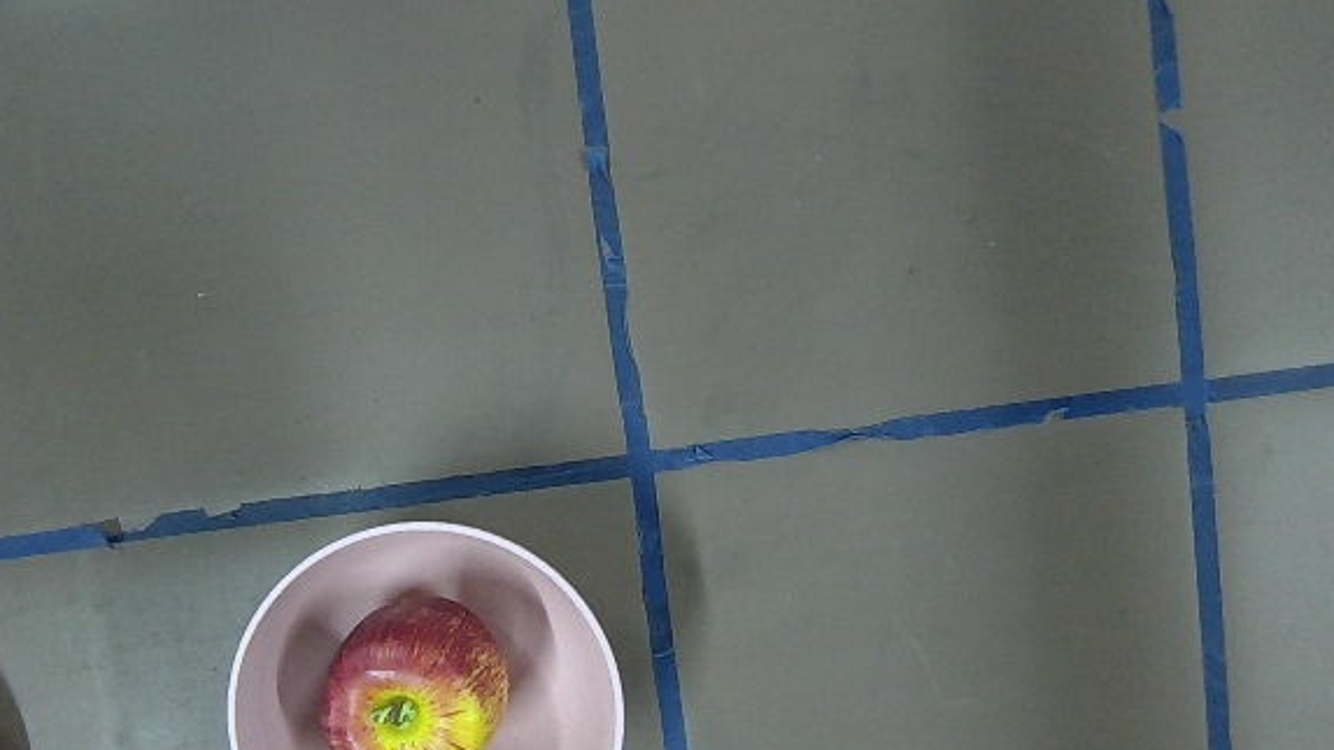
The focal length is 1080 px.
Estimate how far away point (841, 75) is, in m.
0.442
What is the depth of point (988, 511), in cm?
45.9
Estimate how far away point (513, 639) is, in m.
0.464
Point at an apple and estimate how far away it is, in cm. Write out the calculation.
Pixel: (417, 676)
Endpoints: (327, 696), (506, 696)
Apparent span = 506 − 327 = 179 px
Physical span ≈ 6.9 cm
Distance from the camera = focal length × physical span ÷ apparent span = 1080 × 6.9 ÷ 179 = 41.6 cm
